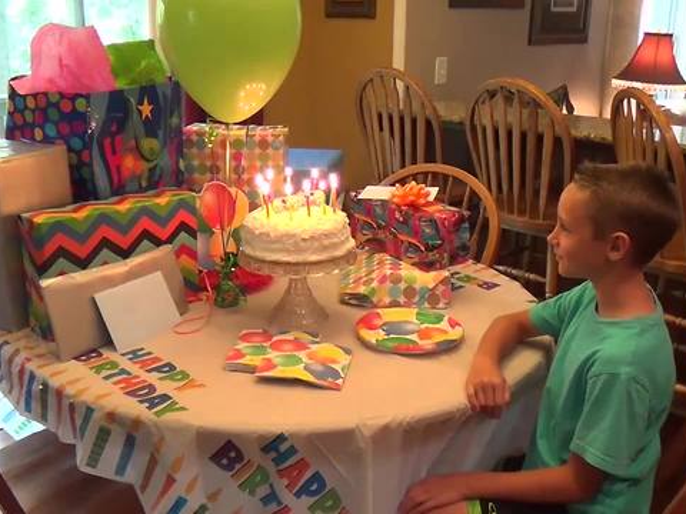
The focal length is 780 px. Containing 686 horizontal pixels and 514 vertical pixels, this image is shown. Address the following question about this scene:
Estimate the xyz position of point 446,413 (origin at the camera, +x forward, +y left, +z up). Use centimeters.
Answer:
(120, -16, -24)

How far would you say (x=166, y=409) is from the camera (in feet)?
3.86

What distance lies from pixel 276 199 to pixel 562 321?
0.62m

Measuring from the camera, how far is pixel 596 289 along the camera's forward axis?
129 centimetres

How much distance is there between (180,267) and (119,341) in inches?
9.9

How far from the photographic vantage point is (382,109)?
10.2 feet

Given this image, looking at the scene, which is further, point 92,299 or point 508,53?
point 508,53

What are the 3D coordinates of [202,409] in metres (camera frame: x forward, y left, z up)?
(1.18, 0.21, -0.23)

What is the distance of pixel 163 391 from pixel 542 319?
0.70 metres

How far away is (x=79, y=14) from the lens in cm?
303

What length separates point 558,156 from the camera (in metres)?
3.11

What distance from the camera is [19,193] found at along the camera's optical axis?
1384mm

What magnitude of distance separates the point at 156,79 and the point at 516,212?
1441mm

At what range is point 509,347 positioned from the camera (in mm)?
1432

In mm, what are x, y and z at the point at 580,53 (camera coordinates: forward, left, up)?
(4604, -1395, 1195)

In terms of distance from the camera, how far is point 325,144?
402 centimetres

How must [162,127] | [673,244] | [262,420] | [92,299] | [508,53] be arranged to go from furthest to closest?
1. [508,53]
2. [673,244]
3. [162,127]
4. [92,299]
5. [262,420]

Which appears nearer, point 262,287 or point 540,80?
point 262,287

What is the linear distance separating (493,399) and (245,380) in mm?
402

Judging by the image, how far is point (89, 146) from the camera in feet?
4.92

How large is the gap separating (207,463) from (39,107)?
31.2 inches

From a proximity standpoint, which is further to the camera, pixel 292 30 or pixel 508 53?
pixel 508 53

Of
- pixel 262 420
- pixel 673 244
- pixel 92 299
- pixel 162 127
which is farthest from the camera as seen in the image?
pixel 673 244
